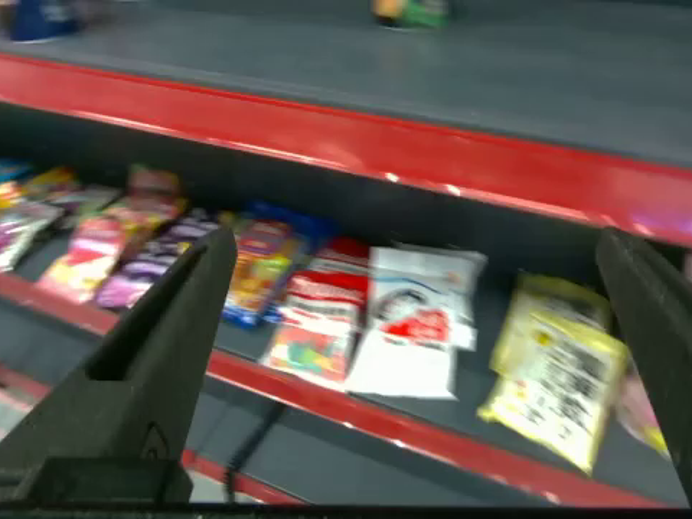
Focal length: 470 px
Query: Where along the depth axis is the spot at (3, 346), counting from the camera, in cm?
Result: 124.5
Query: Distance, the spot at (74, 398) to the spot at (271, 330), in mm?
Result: 636
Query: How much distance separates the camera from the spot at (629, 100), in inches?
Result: 12.2
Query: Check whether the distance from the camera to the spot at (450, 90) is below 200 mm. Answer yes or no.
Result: no
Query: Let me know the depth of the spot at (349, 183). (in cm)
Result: 76.5
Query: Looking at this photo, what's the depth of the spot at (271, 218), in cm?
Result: 83.9
